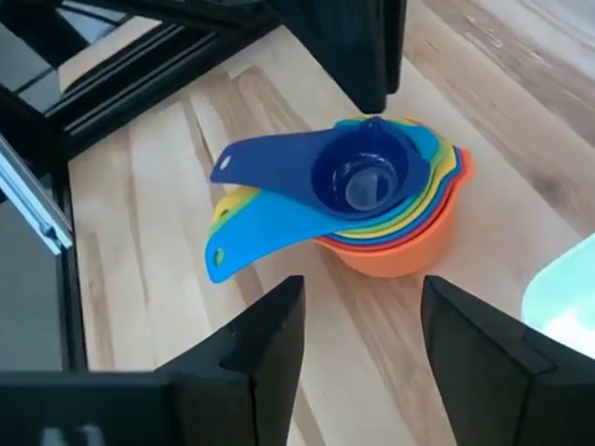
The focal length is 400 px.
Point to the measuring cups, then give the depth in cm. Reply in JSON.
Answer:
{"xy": [378, 197], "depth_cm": 19.9}

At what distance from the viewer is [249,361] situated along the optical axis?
6.3 cm

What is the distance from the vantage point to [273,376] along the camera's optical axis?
0.238ft

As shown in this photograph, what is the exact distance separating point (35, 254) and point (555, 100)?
436 mm

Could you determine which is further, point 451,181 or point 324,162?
point 324,162

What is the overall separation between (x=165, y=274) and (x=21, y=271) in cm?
16.0

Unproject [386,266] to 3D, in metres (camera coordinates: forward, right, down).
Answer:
(0.206, 0.046, 0.023)

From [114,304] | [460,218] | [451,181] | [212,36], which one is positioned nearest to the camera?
[451,181]

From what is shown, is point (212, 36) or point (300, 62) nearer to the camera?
point (300, 62)

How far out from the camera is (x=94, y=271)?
1.114ft

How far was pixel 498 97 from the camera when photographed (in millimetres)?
265

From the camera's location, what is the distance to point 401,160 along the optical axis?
196 millimetres

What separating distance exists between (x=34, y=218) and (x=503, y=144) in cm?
38.0

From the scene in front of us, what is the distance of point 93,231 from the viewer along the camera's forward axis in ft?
1.190

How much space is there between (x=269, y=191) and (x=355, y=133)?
54 millimetres

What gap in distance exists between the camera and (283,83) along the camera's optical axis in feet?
1.161

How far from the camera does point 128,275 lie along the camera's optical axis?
0.323 meters

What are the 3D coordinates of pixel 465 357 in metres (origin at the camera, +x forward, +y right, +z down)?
(0.078, 0.034, 0.027)
